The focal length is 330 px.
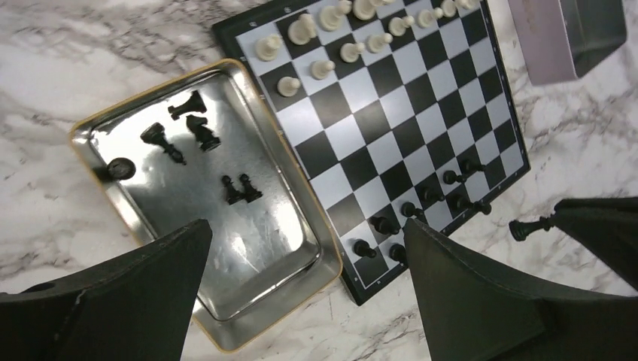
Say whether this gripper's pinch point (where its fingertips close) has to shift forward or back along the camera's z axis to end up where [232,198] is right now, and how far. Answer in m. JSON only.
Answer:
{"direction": "forward", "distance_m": 0.115}

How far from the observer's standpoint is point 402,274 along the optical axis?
0.36m

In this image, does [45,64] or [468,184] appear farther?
[468,184]

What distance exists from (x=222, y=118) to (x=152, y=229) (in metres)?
0.10

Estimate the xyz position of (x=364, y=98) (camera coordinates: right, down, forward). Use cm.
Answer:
(3.9, -7.8, 29.8)

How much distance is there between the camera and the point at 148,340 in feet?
0.31

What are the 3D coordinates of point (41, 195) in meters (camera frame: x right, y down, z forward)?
(-0.195, 0.008, 0.224)

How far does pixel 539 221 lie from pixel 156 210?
31.2cm

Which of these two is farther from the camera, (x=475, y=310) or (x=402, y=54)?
(x=402, y=54)

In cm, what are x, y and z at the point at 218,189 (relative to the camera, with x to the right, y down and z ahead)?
(-8.6, 0.4, 27.0)

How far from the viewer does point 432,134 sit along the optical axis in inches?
13.23

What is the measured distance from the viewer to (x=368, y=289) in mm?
328

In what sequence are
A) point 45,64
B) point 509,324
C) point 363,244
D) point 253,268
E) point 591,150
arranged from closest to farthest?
point 509,324 < point 45,64 < point 253,268 < point 363,244 < point 591,150

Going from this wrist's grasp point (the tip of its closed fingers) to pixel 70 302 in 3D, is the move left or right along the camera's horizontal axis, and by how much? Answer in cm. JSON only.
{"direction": "left", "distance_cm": 4.4}

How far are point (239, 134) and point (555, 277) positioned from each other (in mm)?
508

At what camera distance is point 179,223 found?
260 mm

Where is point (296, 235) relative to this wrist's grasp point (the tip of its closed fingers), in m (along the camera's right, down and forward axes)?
(-0.016, 0.029, 0.154)

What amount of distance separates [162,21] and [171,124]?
76 millimetres

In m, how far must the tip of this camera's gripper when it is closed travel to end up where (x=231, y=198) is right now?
0.13

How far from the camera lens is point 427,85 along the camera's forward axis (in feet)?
1.07

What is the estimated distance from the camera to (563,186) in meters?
0.47

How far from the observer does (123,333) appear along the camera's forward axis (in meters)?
0.08

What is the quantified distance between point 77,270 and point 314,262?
0.19m

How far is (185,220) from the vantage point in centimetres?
26.2

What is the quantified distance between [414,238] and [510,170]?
32.3 centimetres

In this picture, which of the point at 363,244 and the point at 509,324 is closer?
the point at 509,324

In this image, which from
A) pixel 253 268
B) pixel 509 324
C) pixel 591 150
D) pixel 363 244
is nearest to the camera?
pixel 509 324
